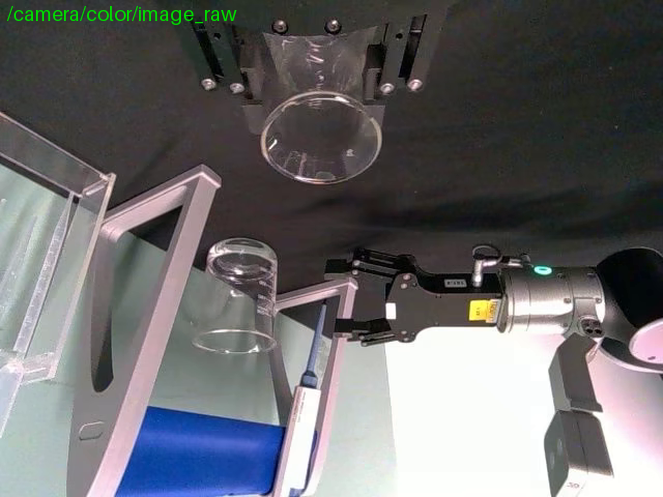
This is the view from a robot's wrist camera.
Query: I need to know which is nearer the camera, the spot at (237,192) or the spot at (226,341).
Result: the spot at (237,192)
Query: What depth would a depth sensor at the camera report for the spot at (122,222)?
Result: about 42.3 cm
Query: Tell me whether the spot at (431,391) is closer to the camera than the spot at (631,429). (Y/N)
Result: N
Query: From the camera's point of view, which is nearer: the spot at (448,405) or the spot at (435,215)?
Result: the spot at (435,215)
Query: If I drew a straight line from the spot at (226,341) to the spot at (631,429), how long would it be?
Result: about 82.8 cm
